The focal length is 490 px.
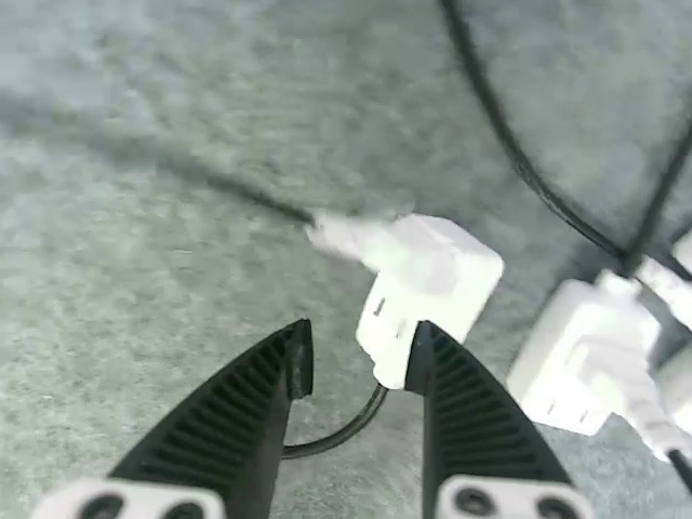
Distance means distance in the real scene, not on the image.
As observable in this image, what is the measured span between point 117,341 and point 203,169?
0.08 metres

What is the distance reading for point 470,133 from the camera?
0.15 meters

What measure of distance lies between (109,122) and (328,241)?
77 mm

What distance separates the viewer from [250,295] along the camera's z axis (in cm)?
17.4

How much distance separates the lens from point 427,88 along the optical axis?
0.15m

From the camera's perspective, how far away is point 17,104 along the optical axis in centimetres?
15.0

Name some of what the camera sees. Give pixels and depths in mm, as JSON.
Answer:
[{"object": "white outlet block", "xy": [433, 285], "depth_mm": 144}, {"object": "white plug", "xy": [337, 234], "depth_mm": 165}]

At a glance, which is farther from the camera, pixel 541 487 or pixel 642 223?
pixel 642 223

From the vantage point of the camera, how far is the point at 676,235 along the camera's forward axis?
163 millimetres

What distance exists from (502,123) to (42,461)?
224 mm

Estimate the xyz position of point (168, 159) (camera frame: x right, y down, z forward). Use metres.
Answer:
(-0.060, -0.032, 0.156)

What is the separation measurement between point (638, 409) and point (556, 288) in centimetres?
5.1

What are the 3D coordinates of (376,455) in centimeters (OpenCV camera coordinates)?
(0.8, 8.0, 20.0)

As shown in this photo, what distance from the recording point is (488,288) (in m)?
0.15

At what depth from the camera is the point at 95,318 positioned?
178 mm

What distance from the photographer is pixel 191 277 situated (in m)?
0.17

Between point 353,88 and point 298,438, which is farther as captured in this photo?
point 298,438

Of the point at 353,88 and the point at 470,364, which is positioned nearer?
the point at 470,364
